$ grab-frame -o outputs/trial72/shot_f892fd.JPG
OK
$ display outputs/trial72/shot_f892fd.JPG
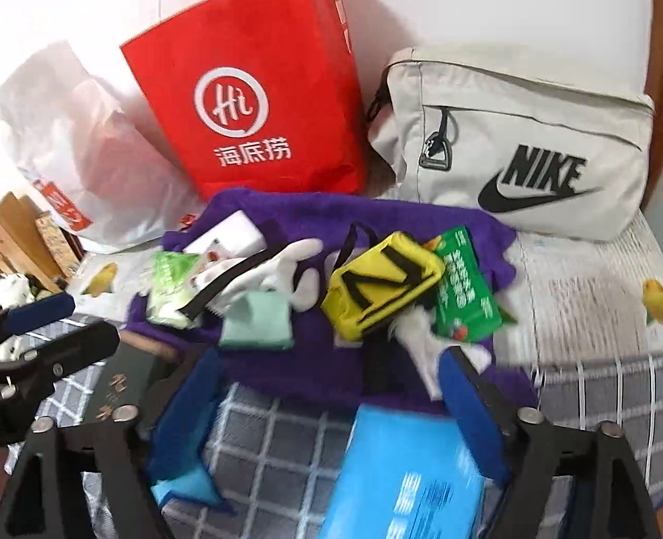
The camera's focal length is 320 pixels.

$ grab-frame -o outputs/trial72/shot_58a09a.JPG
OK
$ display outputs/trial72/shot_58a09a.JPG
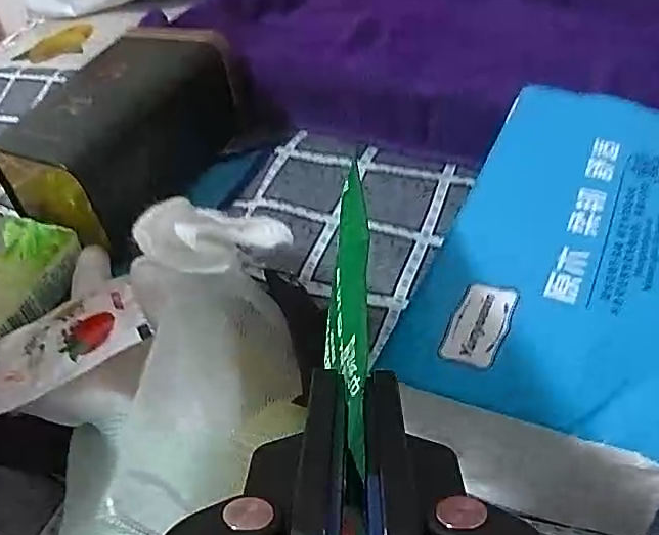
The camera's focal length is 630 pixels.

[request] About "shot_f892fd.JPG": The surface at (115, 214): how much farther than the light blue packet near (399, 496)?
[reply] 8.1 in
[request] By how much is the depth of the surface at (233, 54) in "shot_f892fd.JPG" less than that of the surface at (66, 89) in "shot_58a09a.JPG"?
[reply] 2.2 in
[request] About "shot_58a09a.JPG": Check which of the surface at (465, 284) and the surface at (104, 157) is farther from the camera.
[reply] the surface at (104, 157)
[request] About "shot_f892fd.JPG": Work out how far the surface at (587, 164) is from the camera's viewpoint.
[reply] 9.0 in
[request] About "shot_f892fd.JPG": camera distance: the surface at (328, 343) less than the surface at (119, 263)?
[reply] yes
